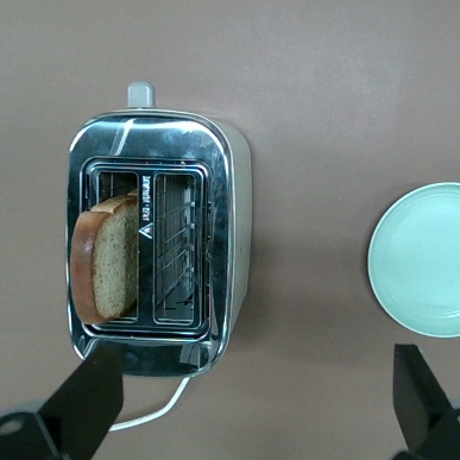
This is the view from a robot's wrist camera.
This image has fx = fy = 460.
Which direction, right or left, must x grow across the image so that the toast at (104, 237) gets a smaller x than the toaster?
right
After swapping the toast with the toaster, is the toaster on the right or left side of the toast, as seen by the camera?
left
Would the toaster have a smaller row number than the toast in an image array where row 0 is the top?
yes
